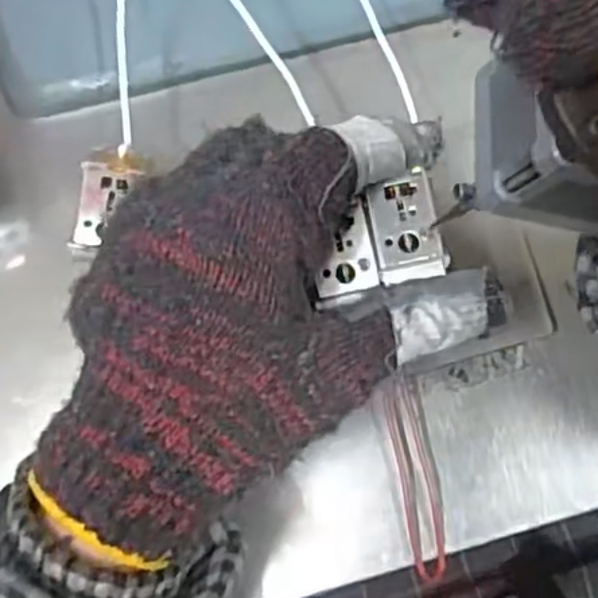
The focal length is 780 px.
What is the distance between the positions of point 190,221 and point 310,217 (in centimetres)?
3.4

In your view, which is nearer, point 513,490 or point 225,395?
point 225,395

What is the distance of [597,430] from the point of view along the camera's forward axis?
0.31 m

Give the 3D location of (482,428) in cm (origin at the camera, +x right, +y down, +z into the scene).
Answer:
(7.6, 5.3, 31.9)

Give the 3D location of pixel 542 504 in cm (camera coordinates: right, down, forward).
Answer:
(9.8, 8.2, 31.0)

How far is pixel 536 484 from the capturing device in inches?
12.29

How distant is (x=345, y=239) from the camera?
10.33 inches

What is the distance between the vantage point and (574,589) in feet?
1.56

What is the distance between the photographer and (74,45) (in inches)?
14.47

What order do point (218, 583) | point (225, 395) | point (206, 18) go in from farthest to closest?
1. point (206, 18)
2. point (218, 583)
3. point (225, 395)

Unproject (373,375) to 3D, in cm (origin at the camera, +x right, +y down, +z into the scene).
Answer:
(2.3, 2.3, 23.6)

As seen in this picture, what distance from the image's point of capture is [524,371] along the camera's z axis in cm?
31.9

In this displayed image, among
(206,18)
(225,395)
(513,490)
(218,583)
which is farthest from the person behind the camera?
(206,18)

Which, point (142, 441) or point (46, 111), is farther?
point (46, 111)

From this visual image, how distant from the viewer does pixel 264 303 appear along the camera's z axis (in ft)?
0.74

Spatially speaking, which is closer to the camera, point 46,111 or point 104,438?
point 104,438

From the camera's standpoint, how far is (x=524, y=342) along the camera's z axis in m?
0.32

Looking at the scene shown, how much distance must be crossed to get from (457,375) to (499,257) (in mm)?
52

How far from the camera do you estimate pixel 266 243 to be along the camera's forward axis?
22.3cm

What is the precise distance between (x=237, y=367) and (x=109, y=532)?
0.06 m

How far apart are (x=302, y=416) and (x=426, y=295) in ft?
0.17

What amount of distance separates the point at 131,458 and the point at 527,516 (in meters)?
0.17

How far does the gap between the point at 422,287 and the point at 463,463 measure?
10.9 centimetres
